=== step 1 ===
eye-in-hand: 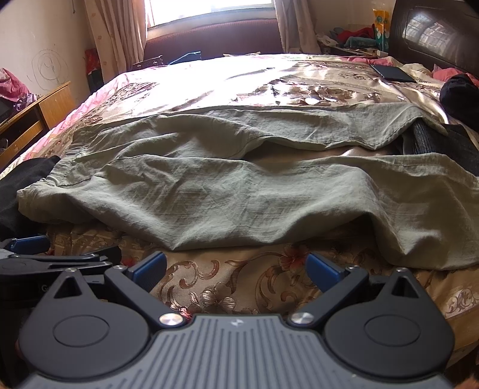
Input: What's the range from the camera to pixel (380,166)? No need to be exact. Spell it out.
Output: twenty-two centimetres
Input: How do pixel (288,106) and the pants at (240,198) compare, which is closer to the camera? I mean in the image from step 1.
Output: the pants at (240,198)
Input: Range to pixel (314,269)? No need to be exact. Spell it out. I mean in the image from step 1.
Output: twelve centimetres
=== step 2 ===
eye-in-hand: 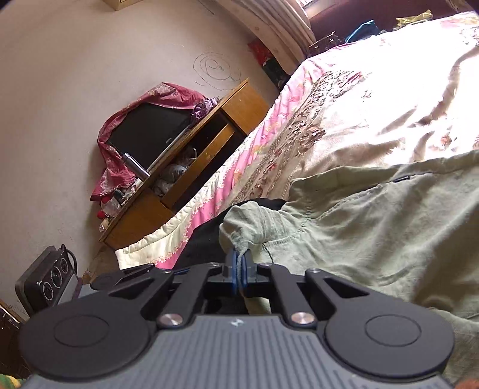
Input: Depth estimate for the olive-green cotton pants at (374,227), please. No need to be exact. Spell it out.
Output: twenty-two centimetres
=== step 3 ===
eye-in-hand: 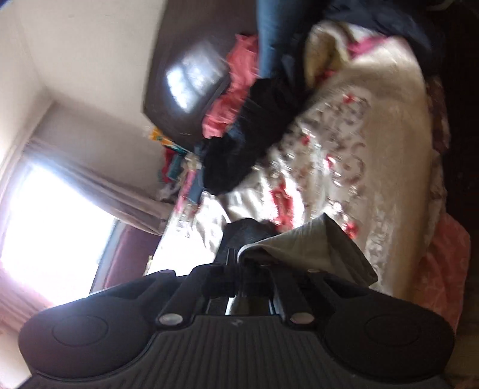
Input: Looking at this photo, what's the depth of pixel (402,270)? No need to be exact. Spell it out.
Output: seventeen centimetres
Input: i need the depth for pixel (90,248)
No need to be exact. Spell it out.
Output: two hundred twenty-two centimetres
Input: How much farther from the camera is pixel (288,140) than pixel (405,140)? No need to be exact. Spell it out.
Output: twenty-two centimetres
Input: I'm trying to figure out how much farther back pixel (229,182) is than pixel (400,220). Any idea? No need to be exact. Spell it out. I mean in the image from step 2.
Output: forty-eight centimetres
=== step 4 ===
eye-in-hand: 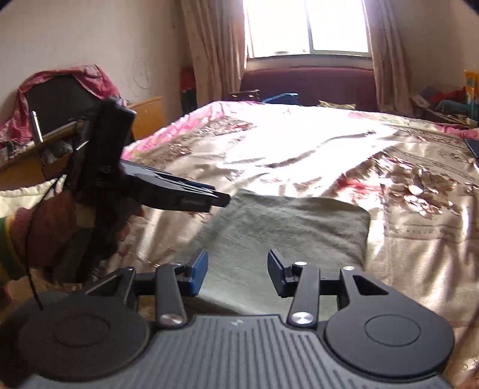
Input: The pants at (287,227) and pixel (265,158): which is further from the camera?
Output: pixel (265,158)
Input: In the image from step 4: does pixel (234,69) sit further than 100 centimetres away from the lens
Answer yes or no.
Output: yes
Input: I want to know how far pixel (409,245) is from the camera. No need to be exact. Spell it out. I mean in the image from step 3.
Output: seventeen centimetres
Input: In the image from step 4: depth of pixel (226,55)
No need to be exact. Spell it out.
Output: one hundred ninety-eight centimetres
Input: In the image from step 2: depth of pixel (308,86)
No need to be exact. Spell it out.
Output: eighty-four centimetres
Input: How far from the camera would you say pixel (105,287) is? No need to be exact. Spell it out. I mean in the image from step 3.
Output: two hundred two centimetres
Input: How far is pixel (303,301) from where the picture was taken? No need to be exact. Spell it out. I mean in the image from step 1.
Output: seventeen centimetres
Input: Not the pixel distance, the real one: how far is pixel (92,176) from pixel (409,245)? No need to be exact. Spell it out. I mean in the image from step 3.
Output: two hundred fifty-six centimetres
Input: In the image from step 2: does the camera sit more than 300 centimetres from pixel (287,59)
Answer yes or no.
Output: no
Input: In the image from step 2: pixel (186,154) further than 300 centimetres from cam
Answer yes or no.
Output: no
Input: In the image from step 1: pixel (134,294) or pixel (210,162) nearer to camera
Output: pixel (134,294)
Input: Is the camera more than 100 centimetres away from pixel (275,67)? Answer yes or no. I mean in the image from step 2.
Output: yes
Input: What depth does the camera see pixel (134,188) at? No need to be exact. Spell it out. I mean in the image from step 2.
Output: one hundred fifteen centimetres
